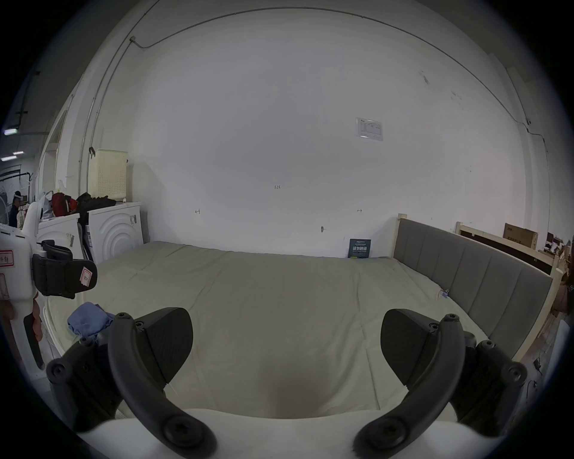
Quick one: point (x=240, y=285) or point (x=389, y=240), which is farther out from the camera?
Point (x=389, y=240).

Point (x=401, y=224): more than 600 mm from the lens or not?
yes

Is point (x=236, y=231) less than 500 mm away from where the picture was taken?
no

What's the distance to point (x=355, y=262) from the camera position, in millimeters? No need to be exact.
Around 1061 mm.

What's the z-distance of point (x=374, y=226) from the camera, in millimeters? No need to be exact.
It's roughly 1199 mm from the lens.

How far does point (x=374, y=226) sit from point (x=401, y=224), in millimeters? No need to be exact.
Close to 217 mm.

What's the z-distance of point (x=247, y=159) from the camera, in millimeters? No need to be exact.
That's 1145 mm.

